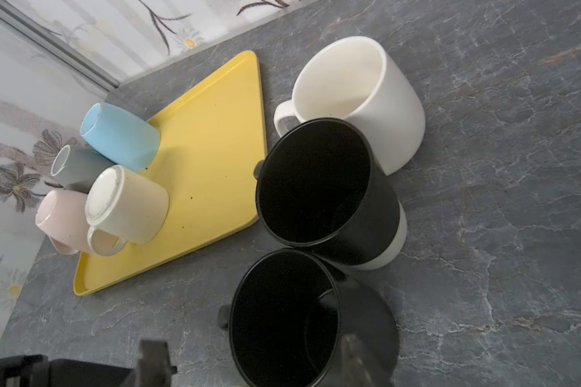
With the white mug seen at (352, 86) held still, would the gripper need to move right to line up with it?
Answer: yes
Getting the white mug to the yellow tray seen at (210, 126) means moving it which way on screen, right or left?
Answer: left
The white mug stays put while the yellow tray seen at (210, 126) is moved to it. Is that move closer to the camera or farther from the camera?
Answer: closer
